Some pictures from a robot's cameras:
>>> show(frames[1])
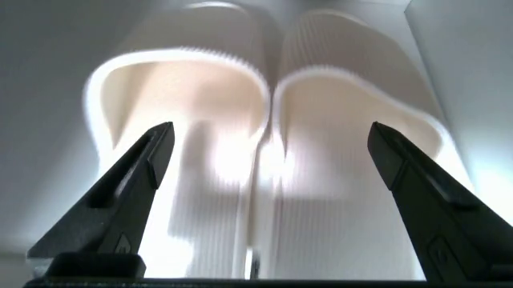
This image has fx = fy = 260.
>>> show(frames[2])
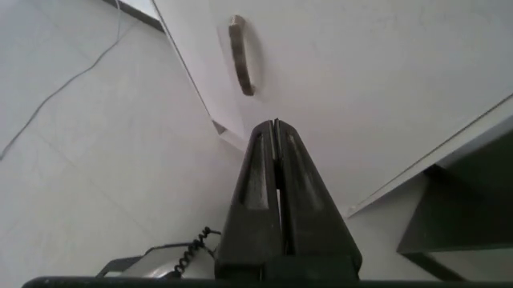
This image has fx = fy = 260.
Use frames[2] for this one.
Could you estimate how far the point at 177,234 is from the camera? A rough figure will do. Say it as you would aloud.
thirty-six inches

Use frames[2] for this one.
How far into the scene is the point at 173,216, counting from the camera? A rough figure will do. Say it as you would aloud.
thirty-seven inches

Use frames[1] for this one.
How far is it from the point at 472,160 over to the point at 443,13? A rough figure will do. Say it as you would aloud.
six inches

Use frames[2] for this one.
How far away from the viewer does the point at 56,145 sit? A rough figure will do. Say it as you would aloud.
forty-five inches

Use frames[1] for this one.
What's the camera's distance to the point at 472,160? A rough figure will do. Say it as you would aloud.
nine inches

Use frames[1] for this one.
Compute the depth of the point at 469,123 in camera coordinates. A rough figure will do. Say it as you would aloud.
nine inches

